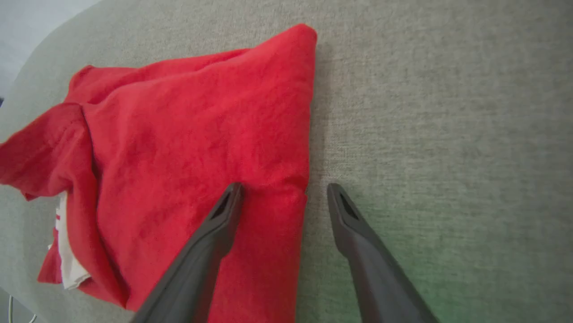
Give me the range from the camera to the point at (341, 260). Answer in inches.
3.8 inches

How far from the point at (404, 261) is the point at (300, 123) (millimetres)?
74 millimetres

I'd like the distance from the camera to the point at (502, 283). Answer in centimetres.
7.6 centimetres

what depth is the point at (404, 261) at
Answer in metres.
0.089 metres

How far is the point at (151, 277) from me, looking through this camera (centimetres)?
11.5 centimetres

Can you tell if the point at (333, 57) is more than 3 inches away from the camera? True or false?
true

